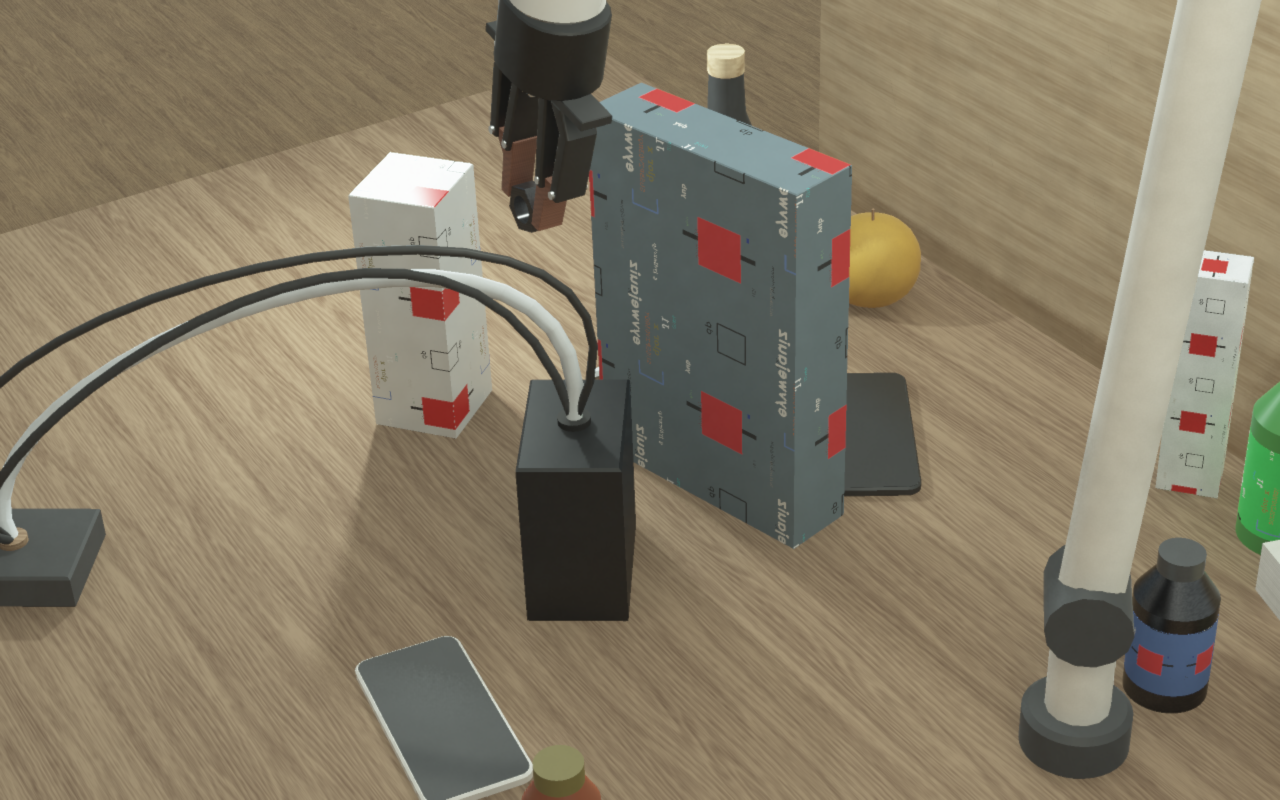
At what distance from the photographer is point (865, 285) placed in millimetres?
1799

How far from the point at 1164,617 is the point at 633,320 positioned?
17.67 inches

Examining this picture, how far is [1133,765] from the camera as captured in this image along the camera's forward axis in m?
1.365

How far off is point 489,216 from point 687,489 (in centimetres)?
47.9

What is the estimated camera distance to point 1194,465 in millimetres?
1588

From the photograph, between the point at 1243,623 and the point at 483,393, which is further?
the point at 483,393

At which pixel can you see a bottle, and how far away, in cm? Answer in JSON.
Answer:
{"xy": [1172, 630], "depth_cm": 136.7}

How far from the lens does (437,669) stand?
1.452m

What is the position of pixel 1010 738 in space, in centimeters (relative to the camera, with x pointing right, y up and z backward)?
(24.0, -21.9, -139.0)

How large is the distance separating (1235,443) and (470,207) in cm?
84.9

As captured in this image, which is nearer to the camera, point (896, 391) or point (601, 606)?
point (601, 606)

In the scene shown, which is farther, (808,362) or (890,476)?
(890,476)

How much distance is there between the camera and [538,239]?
1961 mm

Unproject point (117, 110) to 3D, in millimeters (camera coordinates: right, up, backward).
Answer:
(-1059, 587, -4352)

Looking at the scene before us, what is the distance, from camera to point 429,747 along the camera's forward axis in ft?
4.555

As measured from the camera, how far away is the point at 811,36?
14.902 ft

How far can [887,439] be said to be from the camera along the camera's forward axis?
5.452ft

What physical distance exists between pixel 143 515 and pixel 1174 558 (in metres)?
0.762
